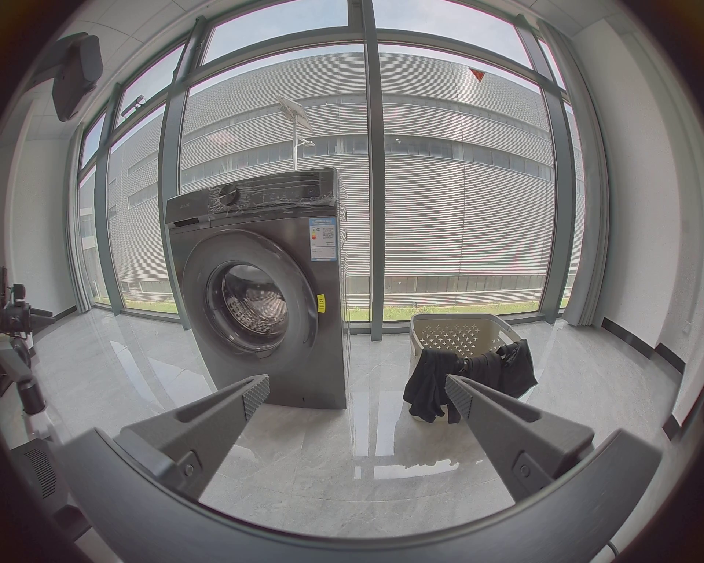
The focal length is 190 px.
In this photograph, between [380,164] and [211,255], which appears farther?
[380,164]

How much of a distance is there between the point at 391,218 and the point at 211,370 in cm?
117.2

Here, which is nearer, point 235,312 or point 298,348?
point 298,348

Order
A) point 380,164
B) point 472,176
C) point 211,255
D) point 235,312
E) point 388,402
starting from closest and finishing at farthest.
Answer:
1. point 211,255
2. point 235,312
3. point 388,402
4. point 380,164
5. point 472,176

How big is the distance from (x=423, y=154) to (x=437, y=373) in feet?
3.634

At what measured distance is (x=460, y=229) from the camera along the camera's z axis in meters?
1.061

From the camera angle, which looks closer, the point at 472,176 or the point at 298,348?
the point at 298,348

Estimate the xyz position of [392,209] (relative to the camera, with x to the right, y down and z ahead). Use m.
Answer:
(0.228, -0.416, 1.044)

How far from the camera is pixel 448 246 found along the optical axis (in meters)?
1.097

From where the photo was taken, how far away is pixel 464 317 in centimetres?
69.4

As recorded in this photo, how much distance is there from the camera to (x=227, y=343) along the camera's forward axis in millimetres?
547

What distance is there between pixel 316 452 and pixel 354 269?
3.024 ft

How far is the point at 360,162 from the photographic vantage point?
965mm

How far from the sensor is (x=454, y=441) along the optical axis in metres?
0.485

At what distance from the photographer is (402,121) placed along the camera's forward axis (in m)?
0.873

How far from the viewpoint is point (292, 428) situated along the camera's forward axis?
57.2cm

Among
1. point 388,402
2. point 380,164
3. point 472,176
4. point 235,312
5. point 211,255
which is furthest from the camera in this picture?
point 472,176

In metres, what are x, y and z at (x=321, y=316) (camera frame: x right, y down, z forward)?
(-0.088, 0.097, 0.523)

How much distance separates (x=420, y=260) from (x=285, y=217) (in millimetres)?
898

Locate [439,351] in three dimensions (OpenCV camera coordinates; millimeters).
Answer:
(234, 189, 469)

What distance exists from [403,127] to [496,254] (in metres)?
1.006

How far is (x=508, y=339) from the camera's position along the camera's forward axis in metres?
0.550

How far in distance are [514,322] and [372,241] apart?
4.092 feet
